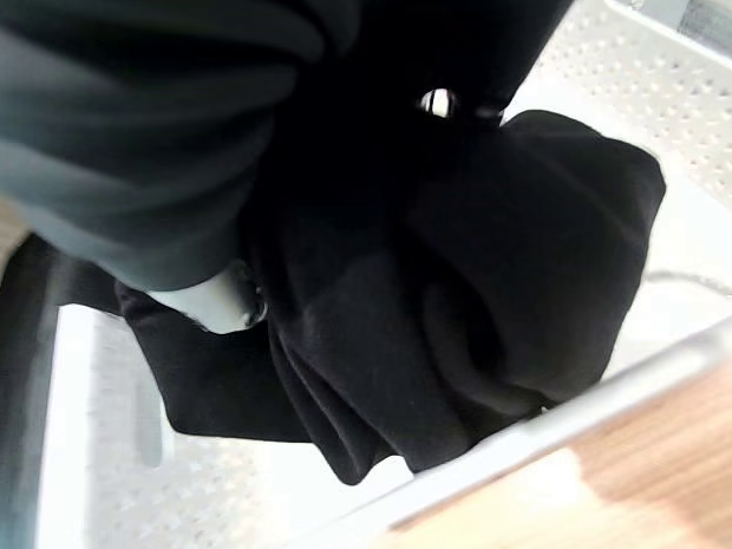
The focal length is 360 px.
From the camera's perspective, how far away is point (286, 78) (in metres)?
0.055

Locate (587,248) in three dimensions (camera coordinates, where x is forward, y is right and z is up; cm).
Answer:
(8.8, 5.3, 0.6)

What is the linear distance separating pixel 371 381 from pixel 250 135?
0.058m

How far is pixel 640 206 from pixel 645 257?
1.3 cm

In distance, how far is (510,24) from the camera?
0.064 m

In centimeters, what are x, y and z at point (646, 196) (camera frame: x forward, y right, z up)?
(9.0, 6.9, 1.9)

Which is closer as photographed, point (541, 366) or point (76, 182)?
point (76, 182)

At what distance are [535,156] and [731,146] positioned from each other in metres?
0.238

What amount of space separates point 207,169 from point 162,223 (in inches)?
0.59

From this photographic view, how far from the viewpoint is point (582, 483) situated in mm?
227

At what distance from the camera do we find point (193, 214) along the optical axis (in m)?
0.067

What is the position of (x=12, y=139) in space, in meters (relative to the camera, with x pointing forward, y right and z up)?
(0.047, -0.048, 0.018)

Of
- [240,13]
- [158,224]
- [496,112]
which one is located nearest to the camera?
[240,13]

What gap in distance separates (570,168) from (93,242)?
0.103 meters

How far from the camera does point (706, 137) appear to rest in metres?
0.234

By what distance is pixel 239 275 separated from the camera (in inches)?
3.42

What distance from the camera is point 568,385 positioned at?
99 millimetres

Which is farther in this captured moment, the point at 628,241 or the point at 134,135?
the point at 628,241

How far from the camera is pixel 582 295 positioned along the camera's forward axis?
88 millimetres

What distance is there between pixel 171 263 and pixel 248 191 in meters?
0.022

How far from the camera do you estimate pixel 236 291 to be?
0.088 m

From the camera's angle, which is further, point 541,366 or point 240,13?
point 541,366

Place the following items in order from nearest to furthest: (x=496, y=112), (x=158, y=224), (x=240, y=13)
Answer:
(x=240, y=13)
(x=158, y=224)
(x=496, y=112)
